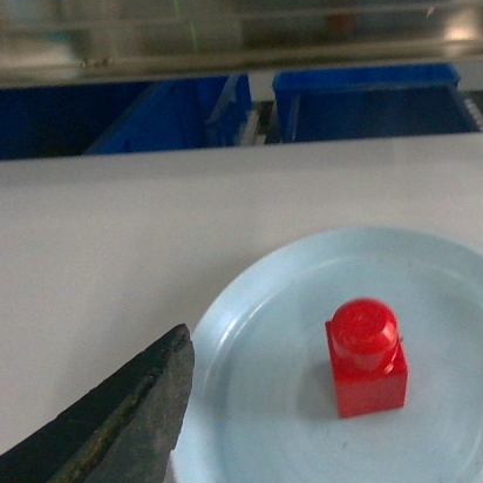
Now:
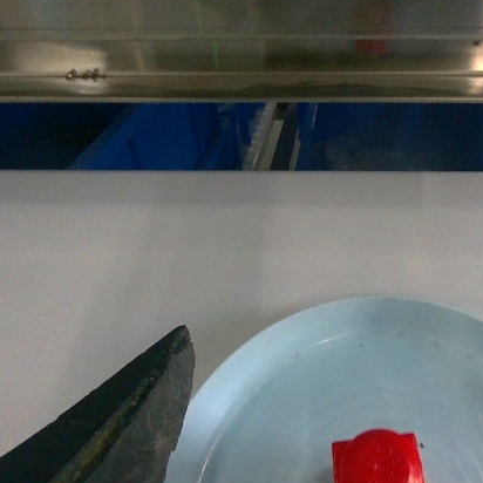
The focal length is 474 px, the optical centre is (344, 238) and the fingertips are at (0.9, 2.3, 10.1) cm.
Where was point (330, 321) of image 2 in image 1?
[319, 249]
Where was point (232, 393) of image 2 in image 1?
[238, 310]
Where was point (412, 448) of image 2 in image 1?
[389, 312]
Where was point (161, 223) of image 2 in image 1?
[164, 192]
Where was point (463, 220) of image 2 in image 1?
[430, 172]
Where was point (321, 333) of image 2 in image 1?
[312, 260]
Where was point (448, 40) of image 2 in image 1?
[411, 10]
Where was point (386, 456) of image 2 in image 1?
[367, 311]
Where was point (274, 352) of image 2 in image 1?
[273, 276]
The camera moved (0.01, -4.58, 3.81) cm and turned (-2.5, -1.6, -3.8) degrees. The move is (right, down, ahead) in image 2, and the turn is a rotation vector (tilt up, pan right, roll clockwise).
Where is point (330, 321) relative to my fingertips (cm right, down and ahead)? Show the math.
Same point in image 1: (319, 249)
Lens distortion: small
With the camera's turn undone = (319, 249) rotated by (2.5, 1.6, 3.8) degrees = (332, 227)
Shift in y = 227 − 321 = -94 px
Pixels from centre = 227 − 238 = -11 px
Depth = (focal length × move down − pixels from centre × move ahead) ÷ shift = (474 × (-4.58) − (-11) × 3.81) ÷ (-94) = (-2170.92 − (-41.91)) ÷ (-94) = -2129.01 ÷ (-94) = 22.6 cm
Right of the camera = (x − centre x) × depth ÷ focal length = (330 − 344) × 22.6 ÷ 474 = -0.7 cm
Down from the camera = (y − centre y) × depth ÷ focal length = (321 − 238) × 22.6 ÷ 474 = 4.0 cm
From the fingertips = (right, down, depth) − fingertips = (-0.7, 4.0, 22.6) − (0.9, 2.3, 10.1) = (-1.6, 1.7, 12.5) cm
Between the fingers? no
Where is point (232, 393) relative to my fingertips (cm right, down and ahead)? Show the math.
Same point in image 1: (238, 310)
Lens distortion: small
With the camera's turn undone = (238, 310) rotated by (2.5, 1.6, 3.8) degrees = (249, 282)
Shift in y = 282 − 393 = -111 px
Pixels from centre = 282 − 238 = 44 px
Depth = (focal length × move down − pixels from centre × move ahead) ÷ shift = (474 × (-4.58) − 44 × 3.81) ÷ (-111) = (-2170.92 − 167.64) ÷ (-111) = -2338.56 ÷ (-111) = 21.1 cm
Right of the camera = (x − centre x) × depth ÷ focal length = (232 − 344) × 21.1 ÷ 474 = -5.0 cm
Down from the camera = (y − centre y) × depth ÷ focal length = (393 − 238) × 21.1 ÷ 474 = 6.9 cm
From the fingertips = (right, down, depth) − fingertips = (-5.0, 6.9, 21.1) − (0.9, 2.3, 10.1) = (-5.9, 4.6, 11.0) cm
Between the fingers? no
